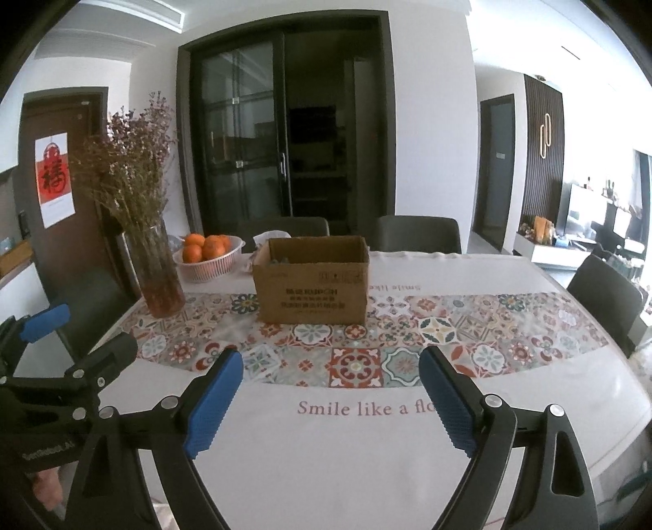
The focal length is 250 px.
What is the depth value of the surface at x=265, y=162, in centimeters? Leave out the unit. 162.0
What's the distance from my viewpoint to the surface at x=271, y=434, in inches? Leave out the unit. 12.5
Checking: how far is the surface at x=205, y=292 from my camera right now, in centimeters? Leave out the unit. 68.9
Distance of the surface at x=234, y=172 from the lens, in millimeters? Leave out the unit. 1668
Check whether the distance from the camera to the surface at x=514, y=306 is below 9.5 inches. No.
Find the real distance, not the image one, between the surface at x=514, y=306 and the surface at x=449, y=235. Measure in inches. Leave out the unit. 17.8
